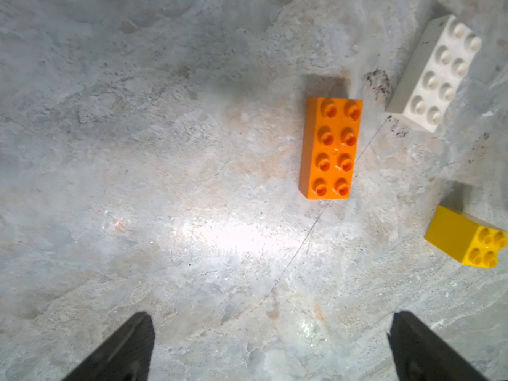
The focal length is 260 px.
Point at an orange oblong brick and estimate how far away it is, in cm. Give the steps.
Position in the image: (330, 148)
Edges: (325, 199), (335, 98)
Size in pixels = √((335 − 325)² + (199 − 98)²) = 101 px
Actual size ≈ 6.2 cm
Depth = focal length × actual size / size in pixels = 260 × 6.2 / 101 = 16.0 cm
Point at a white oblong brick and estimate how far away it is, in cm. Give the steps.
Position in the image: (433, 73)
Edges: (410, 59), (459, 84)
Size in pixels = √((459 − 410)² + (84 − 59)²) = 55 px
Actual size ≈ 3.7 cm
Depth = focal length × actual size / size in pixels = 260 × 3.7 / 55 = 17.5 cm
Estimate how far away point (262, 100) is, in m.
0.169
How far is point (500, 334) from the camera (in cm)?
30.7
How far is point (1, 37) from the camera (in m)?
0.130
